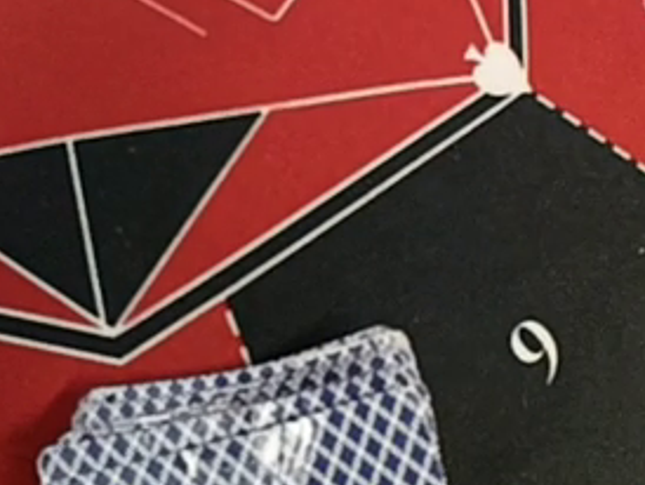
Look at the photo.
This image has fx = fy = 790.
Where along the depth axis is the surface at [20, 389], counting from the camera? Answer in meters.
Around 0.141 meters.

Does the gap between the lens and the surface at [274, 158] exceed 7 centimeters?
Yes.

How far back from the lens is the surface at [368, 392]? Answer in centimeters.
The camera is 12.7 centimeters from the surface at [368, 392].

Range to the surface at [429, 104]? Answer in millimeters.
180 millimeters from the camera.

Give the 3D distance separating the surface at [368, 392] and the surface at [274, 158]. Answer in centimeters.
Looks like 6.1 centimeters.

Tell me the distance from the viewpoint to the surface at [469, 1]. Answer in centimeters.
Roughly 19.3 centimeters from the viewpoint.

